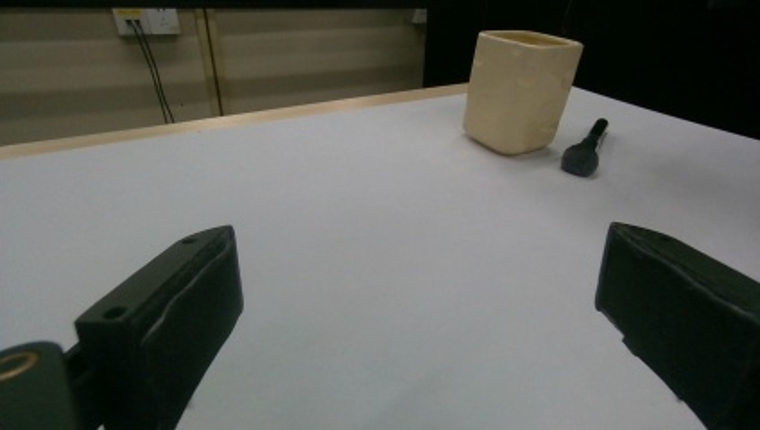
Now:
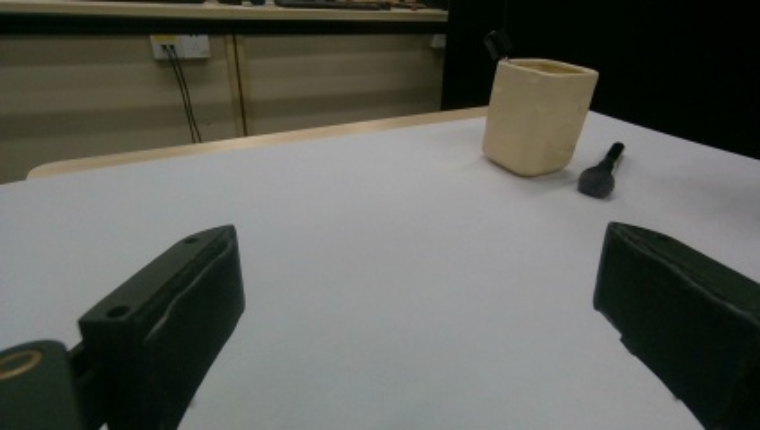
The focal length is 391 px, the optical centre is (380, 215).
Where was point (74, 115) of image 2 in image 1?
[34, 96]
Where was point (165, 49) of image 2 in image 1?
[130, 24]
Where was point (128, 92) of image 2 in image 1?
[92, 71]
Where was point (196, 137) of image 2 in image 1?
[168, 117]
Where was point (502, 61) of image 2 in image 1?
[483, 33]
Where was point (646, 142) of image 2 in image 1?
[629, 118]
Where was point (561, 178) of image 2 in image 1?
[544, 156]
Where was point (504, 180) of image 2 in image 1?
[486, 159]
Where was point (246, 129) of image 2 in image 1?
[222, 109]
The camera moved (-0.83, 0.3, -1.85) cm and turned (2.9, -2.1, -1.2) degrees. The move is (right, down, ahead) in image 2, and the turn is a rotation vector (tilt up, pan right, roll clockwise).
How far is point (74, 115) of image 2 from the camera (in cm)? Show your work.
Same point in image 1: (34, 96)
Lens distortion: small
With the camera's turn undone = (34, 96) rotated by (-2.9, 2.1, 1.2) degrees = (66, 114)
Parallax in x = 66 − 74 = -8 px, too small to triangulate
Depth by eye ≈ 119.4 cm
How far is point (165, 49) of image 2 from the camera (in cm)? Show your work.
Same point in image 1: (130, 24)
Lens distortion: small
With the camera's turn undone = (130, 24) rotated by (-2.9, 2.1, 1.2) degrees = (159, 47)
Parallax in x = 159 − 165 = -6 px, too small to triangulate
Depth by eye ≈ 122.8 cm
